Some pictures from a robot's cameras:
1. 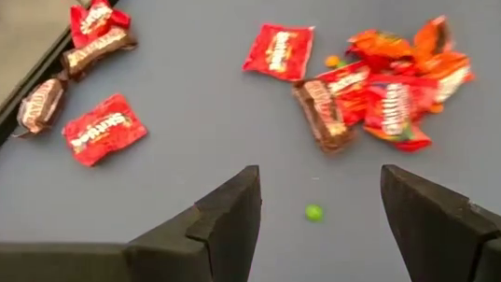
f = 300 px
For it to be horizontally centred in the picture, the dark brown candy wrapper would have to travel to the right.
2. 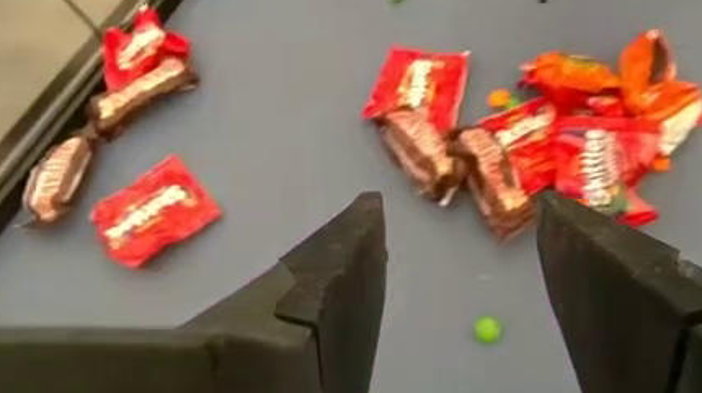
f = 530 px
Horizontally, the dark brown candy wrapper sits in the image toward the right.
